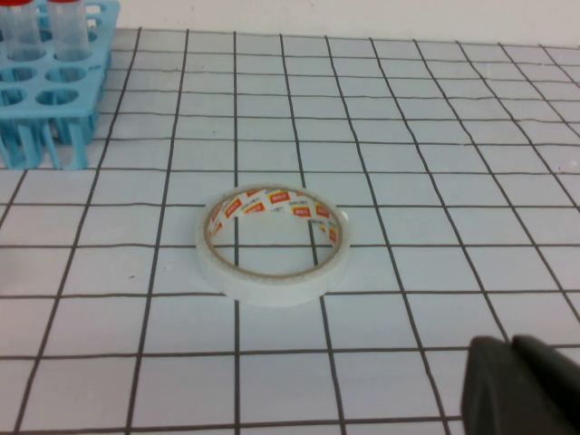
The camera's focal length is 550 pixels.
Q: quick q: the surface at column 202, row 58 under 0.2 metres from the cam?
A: no
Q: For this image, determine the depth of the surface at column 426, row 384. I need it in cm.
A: 25.8 centimetres
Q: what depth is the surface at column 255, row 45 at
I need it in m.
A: 0.513 metres
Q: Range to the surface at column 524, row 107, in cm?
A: 46.7 centimetres
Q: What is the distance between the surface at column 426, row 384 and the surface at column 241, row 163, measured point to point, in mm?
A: 192 millimetres
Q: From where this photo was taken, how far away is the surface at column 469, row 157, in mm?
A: 405 millimetres
